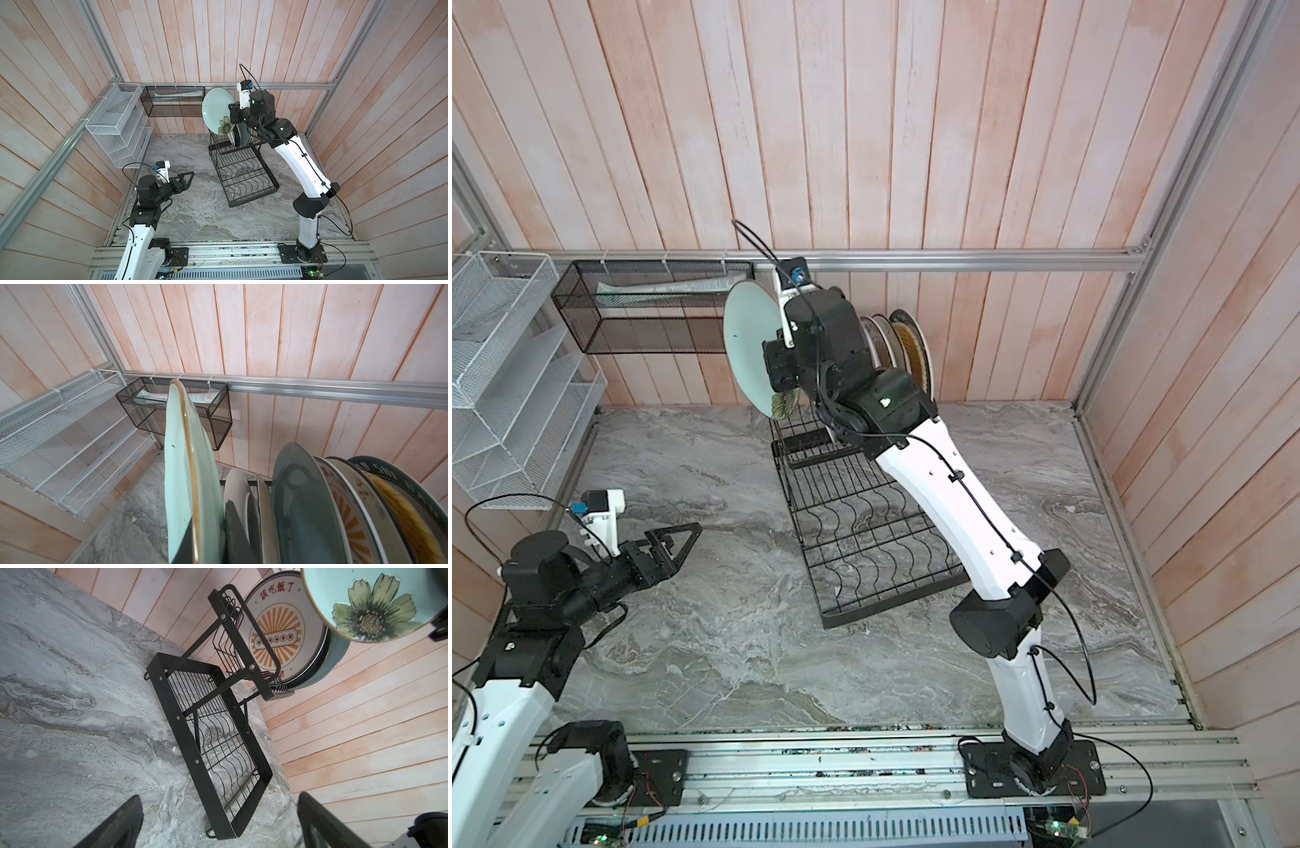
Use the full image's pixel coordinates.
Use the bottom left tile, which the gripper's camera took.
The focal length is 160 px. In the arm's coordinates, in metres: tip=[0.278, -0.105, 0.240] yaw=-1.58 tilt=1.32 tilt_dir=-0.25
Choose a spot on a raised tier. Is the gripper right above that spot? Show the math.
Raised tier: pixel (238, 640)
Going straight down, the gripper lands at: (101, 842)
Gap right in the picture ≈ 0.029 m
Gap up in the picture ≈ 0.228 m
Picture right, in the arm's axes = (cos(yaw), sin(yaw)) = (cos(-1.58), sin(-1.58)) = (-0.009, -1.000)
Picture up, in the arm's axes = (-sin(yaw), cos(yaw)) = (1.000, -0.009)
Move = gap right × picture right + gap up × picture up = 0.029 × (-0.009, -1.000) + 0.228 × (1.000, -0.009) = (0.228, -0.031) m
Goal = tip + move = (0.278, -0.105) + (0.228, -0.031) = (0.506, -0.136) m
Length of the move = √(0.228² + (-0.031)²) = 0.230 m
Lined up (within 0.02 m)? 0.230 ≥ 0.02, so no
